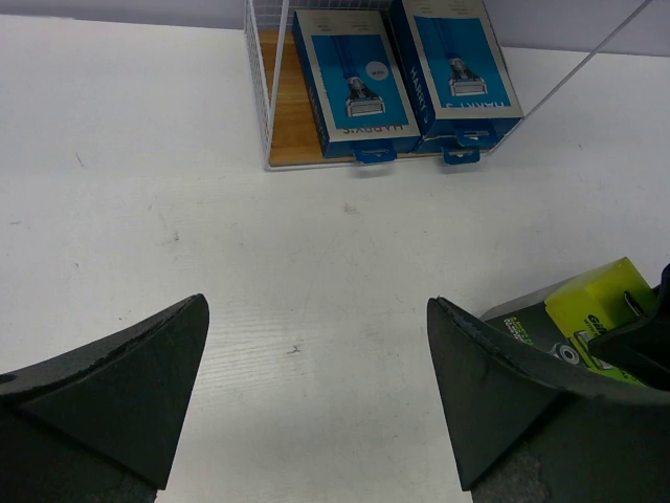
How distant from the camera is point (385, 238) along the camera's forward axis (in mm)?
477

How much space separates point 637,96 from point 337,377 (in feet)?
2.12

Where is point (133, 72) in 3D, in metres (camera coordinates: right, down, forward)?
(-0.233, -0.214, 0.476)

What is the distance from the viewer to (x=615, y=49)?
2.174ft

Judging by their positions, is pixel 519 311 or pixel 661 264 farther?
pixel 661 264

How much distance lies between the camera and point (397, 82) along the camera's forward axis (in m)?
0.49

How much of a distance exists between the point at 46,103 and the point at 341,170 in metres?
0.33

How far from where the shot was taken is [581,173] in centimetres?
57.0

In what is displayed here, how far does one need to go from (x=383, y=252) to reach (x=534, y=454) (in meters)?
0.40

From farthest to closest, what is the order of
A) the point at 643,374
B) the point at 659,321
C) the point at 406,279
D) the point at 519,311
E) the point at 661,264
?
1. the point at 661,264
2. the point at 406,279
3. the point at 519,311
4. the point at 643,374
5. the point at 659,321

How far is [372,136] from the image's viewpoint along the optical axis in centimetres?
45.8

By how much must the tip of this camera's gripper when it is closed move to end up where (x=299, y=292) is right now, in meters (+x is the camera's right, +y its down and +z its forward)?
(-0.030, 0.022, 0.287)

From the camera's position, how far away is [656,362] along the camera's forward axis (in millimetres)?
266

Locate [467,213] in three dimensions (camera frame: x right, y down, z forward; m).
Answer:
(0.167, -0.053, 0.510)

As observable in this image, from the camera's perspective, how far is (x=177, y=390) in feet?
0.39

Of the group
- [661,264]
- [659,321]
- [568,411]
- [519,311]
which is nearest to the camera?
[568,411]

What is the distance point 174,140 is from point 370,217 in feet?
0.78

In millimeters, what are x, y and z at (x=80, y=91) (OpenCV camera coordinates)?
(-282, -184, 455)

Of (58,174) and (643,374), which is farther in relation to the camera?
(58,174)

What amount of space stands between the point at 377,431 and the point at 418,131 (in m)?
0.33

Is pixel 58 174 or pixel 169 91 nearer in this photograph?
pixel 58 174

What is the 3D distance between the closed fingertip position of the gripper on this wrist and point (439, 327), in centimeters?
4.3

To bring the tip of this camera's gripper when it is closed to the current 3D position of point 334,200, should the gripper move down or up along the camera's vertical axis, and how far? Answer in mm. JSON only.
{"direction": "up", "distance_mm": 81}

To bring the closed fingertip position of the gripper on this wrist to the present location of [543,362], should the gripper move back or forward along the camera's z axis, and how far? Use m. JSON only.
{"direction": "back", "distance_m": 0.062}

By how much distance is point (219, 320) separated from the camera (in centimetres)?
41.1

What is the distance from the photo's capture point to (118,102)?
1.511 ft

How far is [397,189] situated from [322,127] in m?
0.12
